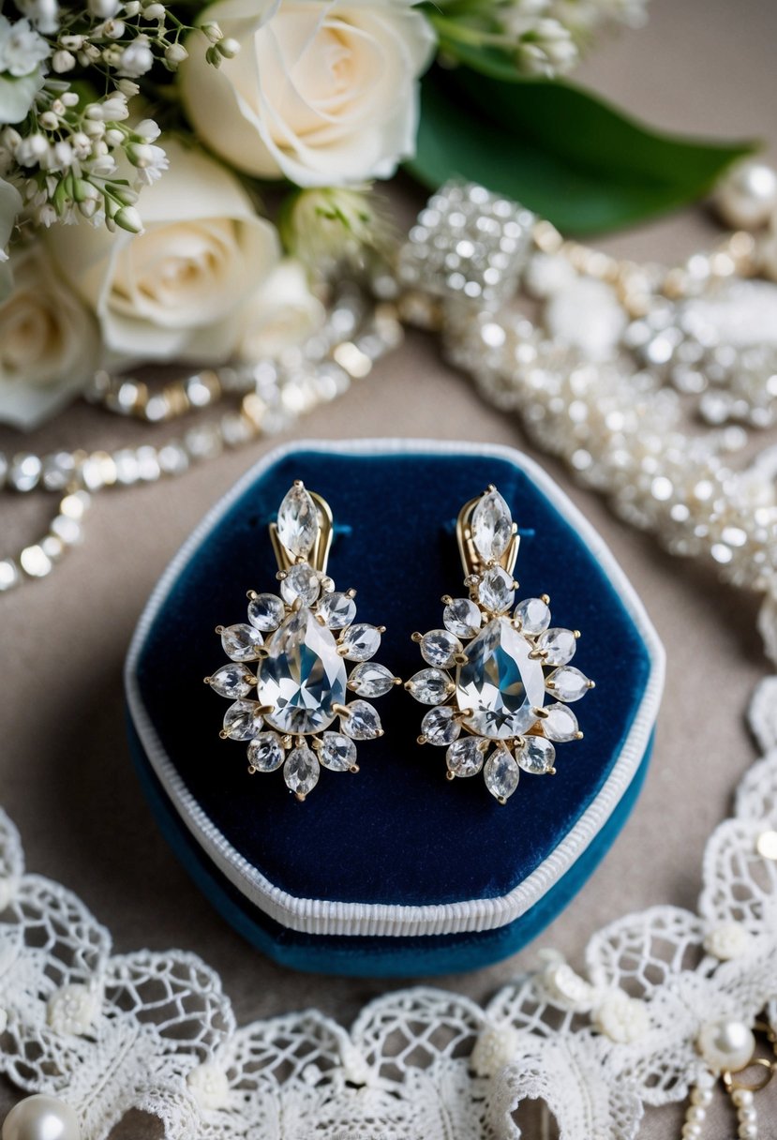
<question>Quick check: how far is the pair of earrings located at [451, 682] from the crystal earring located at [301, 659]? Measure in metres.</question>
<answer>0.016m.</answer>
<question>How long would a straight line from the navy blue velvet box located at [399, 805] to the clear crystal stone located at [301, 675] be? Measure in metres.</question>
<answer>0.020m.</answer>
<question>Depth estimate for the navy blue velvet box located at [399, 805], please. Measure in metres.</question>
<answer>0.179m.</answer>
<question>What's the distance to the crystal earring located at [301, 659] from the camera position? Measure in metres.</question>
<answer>0.169m.</answer>
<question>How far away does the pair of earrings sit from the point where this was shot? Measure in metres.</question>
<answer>0.173m.</answer>
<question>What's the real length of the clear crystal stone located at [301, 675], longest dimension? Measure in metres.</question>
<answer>0.013m.</answer>
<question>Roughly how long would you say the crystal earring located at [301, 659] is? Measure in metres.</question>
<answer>0.033m.</answer>
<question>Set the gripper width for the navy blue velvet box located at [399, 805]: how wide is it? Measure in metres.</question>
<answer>0.059m.</answer>
